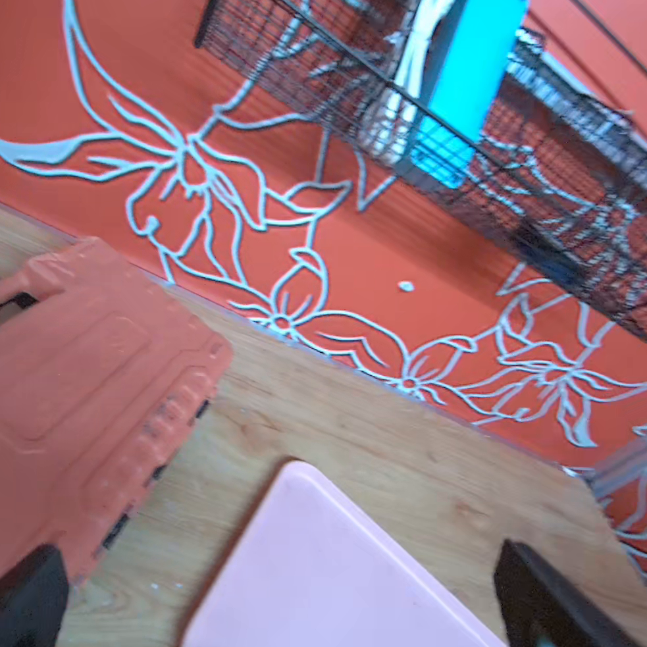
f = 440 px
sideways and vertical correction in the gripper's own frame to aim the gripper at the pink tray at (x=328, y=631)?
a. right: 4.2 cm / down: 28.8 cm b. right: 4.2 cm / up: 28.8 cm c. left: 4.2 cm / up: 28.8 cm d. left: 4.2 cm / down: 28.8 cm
a.
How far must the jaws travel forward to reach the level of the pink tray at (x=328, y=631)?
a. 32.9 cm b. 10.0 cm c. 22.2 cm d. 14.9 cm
d.
